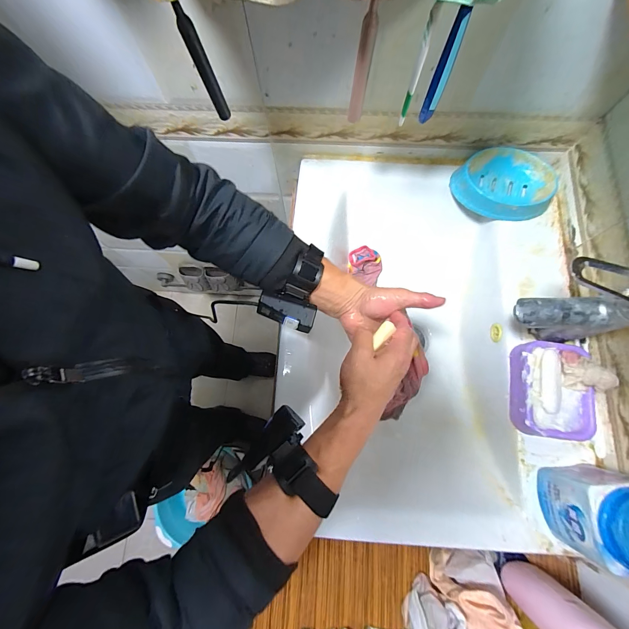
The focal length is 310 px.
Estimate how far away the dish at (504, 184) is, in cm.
50.6
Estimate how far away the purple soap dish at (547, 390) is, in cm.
42.0
